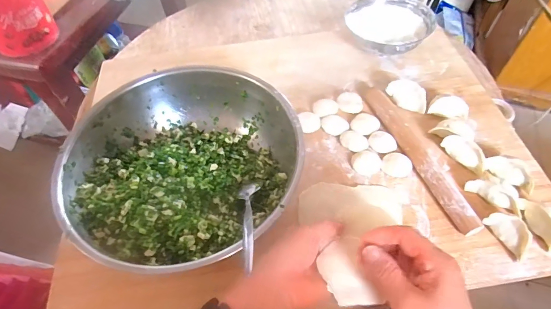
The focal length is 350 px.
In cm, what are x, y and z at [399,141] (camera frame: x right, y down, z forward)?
(17.4, -1.8, 49.4)

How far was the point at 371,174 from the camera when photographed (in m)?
0.473

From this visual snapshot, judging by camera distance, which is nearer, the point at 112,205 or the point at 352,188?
the point at 112,205

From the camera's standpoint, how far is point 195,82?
51.0 centimetres

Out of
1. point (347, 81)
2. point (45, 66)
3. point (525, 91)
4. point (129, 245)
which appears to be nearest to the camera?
point (129, 245)

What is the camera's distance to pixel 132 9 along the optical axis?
132.2 centimetres

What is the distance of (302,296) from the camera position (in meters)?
0.326

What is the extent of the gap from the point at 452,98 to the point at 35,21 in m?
0.732

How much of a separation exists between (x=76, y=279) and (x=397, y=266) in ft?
1.151

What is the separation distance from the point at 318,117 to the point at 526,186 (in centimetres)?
28.3

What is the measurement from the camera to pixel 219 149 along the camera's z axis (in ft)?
1.568

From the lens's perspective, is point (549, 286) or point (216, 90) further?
point (549, 286)

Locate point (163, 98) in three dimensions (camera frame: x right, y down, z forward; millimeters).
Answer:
(-162, -82, 507)

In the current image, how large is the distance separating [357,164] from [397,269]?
203 mm

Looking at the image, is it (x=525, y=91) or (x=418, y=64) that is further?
(x=525, y=91)

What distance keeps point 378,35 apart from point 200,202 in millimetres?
421

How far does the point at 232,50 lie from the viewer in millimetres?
661

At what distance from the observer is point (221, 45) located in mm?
687

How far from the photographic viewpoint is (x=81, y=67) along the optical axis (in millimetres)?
1129

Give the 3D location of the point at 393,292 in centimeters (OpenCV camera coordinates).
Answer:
(9.8, 11.5, 29.2)

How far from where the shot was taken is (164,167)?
1.377 ft

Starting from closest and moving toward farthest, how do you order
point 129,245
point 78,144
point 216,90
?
point 129,245 → point 78,144 → point 216,90

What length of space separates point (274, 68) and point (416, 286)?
420 millimetres
